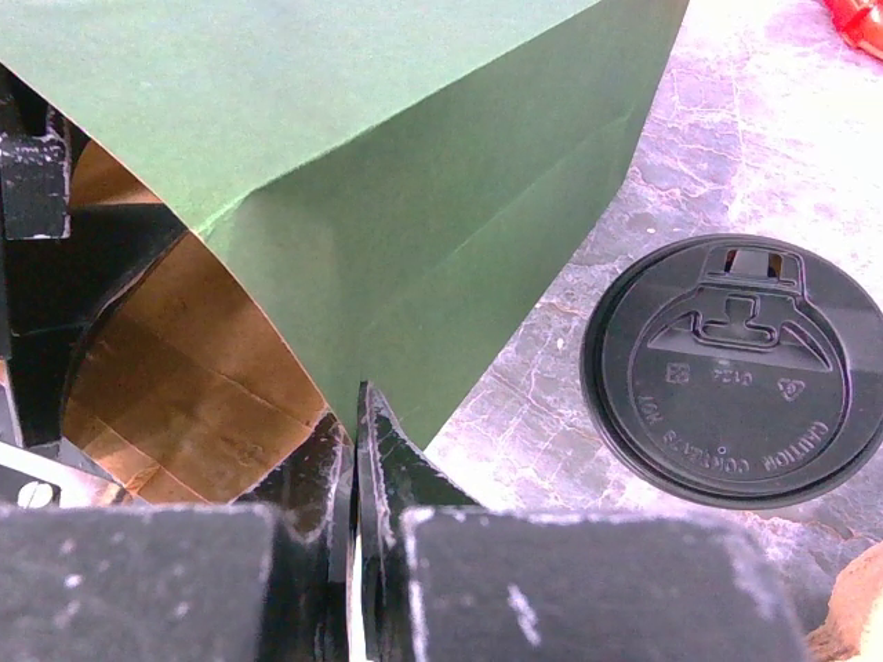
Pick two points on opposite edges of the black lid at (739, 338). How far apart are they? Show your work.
True size ~ 8.4 cm
Edges: (739, 236), (739, 508)
Size in the image = 508 - 236 = 272 px
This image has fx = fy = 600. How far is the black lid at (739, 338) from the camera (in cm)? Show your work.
Distance from the camera = focal length * true size / size in the image = 600 * 8.4 / 272 = 18.5 cm
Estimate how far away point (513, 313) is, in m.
0.23
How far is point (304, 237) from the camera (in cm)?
10.5
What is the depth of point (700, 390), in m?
0.19
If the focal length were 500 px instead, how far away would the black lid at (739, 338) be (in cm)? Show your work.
Distance from the camera = focal length * true size / size in the image = 500 * 8.4 / 272 = 15.4 cm
